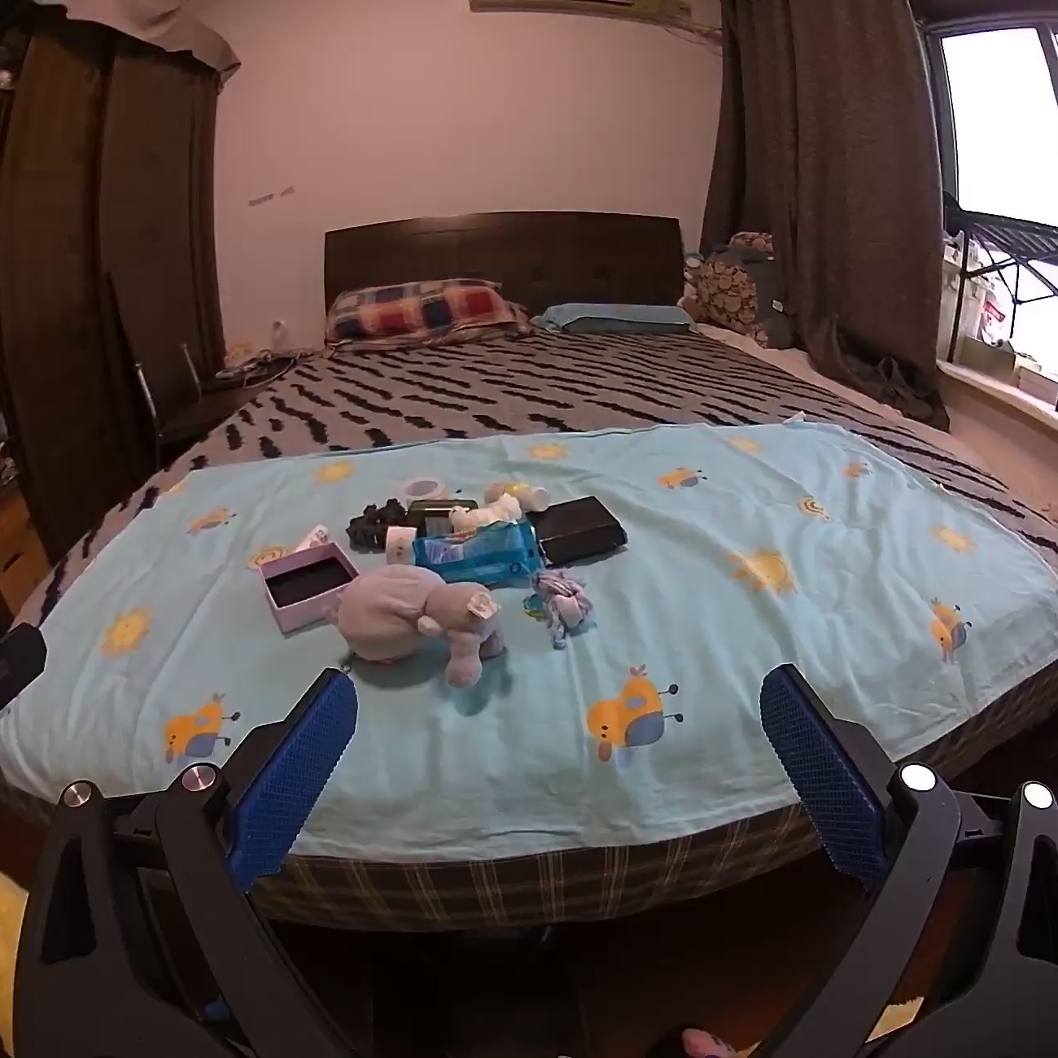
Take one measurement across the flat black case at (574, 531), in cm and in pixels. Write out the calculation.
Actual size ≈ 7.0 cm
Edges: (538, 544), (616, 518)
Size in pixels = √((616 − 538)² + (544 − 518)²) = 82 px
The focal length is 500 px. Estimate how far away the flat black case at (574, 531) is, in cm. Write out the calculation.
Distance = focal length × actual size / size in pixels = 500 × 7.0 / 82 = 42.7 cm
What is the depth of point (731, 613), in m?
0.346
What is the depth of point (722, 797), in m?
0.256
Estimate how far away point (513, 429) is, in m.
0.742
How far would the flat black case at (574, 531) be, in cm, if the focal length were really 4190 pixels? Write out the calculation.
Distance = focal length × actual size / size in pixels = 4190 × 7.0 / 82 = 357.7 cm
